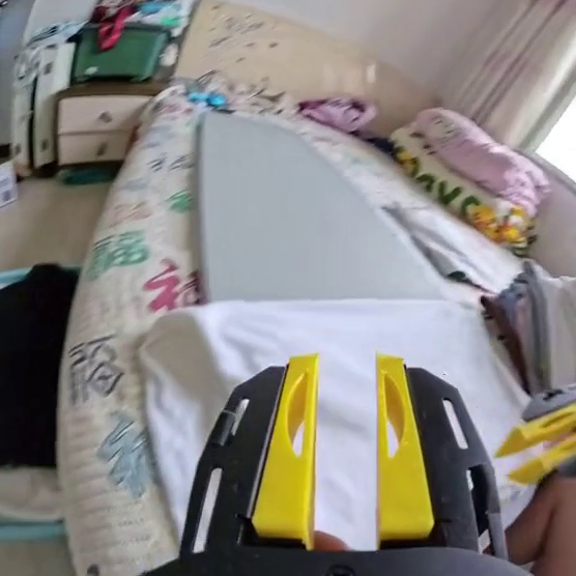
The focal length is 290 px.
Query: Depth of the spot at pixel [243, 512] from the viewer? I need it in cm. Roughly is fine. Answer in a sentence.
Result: From the viewpoint of this photo, the spot at pixel [243, 512] is 6 cm away.
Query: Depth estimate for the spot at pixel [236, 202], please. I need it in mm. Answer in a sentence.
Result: Seen from the camera, the spot at pixel [236, 202] lies at a depth of 616 mm.
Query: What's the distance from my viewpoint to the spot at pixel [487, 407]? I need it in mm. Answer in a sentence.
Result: Measured from the camera, the spot at pixel [487, 407] is 340 mm away.
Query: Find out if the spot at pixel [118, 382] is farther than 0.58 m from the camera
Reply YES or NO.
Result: NO
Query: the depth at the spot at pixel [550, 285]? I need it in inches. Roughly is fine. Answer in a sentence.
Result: Measured from the camera, the spot at pixel [550, 285] is 19 in away.
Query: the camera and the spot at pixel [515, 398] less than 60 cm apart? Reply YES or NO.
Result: YES
